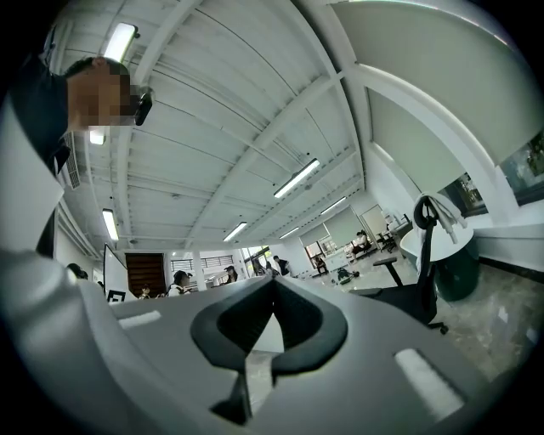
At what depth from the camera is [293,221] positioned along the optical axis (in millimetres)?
4852

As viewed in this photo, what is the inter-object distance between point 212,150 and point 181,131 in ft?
1.675

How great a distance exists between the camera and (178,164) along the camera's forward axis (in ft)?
5.101

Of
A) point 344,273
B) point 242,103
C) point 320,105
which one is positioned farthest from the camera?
point 344,273

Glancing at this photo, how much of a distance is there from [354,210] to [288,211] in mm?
2736

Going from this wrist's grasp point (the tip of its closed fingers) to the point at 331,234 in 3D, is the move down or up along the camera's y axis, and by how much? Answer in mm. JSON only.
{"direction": "down", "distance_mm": 764}

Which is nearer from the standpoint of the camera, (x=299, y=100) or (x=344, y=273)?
(x=299, y=100)

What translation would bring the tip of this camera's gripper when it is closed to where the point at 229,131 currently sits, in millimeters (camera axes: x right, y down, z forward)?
(-533, -1037, 1193)

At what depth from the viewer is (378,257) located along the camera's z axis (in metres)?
3.273

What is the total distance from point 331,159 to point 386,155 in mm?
1206

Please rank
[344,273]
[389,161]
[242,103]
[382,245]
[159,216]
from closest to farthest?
[242,103], [389,161], [159,216], [344,273], [382,245]

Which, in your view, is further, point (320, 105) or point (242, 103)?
point (320, 105)

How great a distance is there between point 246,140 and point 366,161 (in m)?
3.074

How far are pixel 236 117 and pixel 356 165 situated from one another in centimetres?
343.6

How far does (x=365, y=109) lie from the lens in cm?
134.1

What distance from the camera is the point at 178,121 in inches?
42.77

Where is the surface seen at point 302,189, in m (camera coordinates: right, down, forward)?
(0.689, -0.700, 3.331)

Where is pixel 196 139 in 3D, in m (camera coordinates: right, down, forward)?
(-1.038, -0.991, 1.385)

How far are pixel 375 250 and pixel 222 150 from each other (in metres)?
5.867

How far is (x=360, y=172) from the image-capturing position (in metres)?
3.466

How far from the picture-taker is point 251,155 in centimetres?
180.3

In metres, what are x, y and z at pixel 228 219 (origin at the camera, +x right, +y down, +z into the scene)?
(-1.325, 0.116, 3.432)

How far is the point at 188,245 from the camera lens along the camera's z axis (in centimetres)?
347.7

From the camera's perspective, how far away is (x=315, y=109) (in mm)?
1561

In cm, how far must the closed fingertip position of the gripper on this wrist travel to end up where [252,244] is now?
459.0

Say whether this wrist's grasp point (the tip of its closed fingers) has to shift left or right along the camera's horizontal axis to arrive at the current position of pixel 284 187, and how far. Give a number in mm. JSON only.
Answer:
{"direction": "right", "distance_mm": 175}

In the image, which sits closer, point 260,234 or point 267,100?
point 267,100
